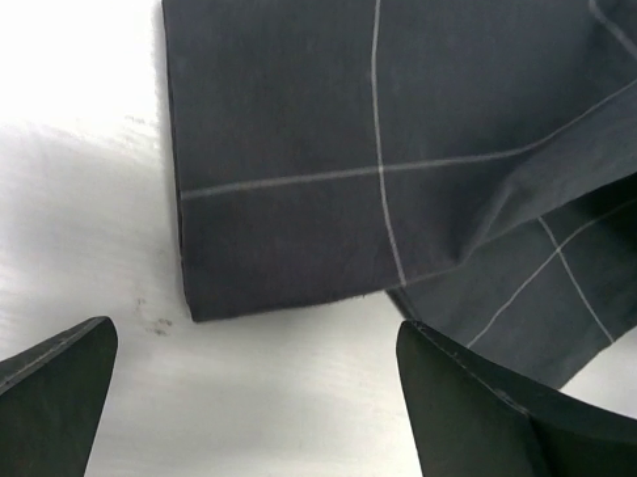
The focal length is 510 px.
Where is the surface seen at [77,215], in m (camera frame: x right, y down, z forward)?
(-0.078, -0.008, 0.161)

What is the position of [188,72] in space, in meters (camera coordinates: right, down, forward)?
(-0.042, -0.053, 0.164)

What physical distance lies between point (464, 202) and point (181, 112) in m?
0.115

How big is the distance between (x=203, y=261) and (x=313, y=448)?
0.324 feet

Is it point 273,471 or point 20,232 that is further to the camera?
point 273,471

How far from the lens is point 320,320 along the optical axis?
0.204 metres

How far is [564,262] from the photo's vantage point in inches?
9.64

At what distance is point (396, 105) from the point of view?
19.7cm

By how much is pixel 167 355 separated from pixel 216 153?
7.5cm

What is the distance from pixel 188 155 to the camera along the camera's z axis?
0.553 ft

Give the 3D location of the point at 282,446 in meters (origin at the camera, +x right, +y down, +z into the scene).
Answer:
(-0.015, 0.087, 0.209)

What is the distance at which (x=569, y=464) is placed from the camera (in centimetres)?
6.6

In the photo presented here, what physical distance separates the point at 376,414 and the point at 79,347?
0.478 ft

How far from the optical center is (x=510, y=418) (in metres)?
0.081

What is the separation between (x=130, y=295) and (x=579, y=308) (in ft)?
0.690

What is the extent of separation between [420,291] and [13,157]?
0.156m

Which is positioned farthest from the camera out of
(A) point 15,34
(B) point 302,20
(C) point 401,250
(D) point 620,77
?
(D) point 620,77

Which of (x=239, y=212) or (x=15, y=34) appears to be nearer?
(x=15, y=34)

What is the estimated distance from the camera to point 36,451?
0.309ft

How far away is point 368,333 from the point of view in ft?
0.705

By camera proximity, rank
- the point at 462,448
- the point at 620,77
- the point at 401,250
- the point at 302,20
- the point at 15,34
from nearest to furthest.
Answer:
the point at 462,448, the point at 15,34, the point at 302,20, the point at 401,250, the point at 620,77

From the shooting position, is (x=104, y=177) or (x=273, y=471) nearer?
(x=104, y=177)

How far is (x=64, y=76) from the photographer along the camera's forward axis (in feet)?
0.502
